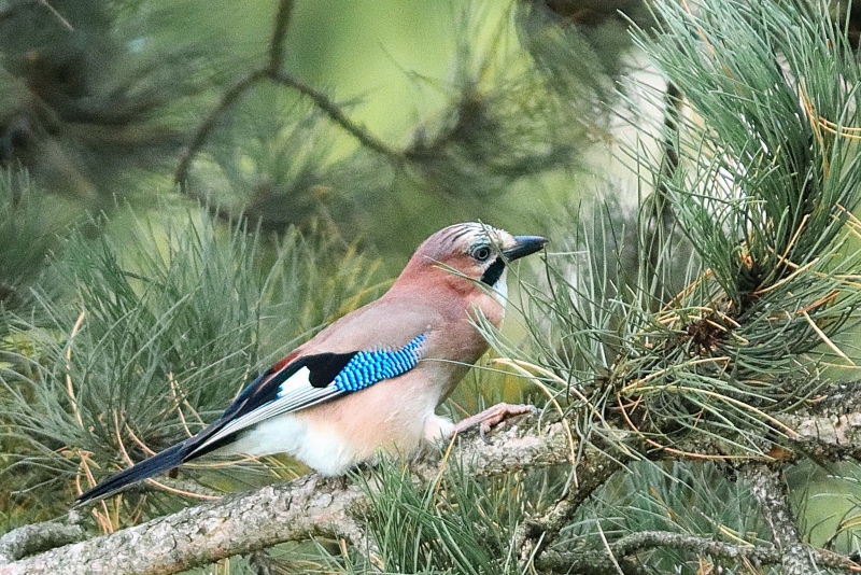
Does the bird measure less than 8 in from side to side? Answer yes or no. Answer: Yes
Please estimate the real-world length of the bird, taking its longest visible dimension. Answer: Roughly 13.0 in
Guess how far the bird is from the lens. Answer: Roughly 41.1 in
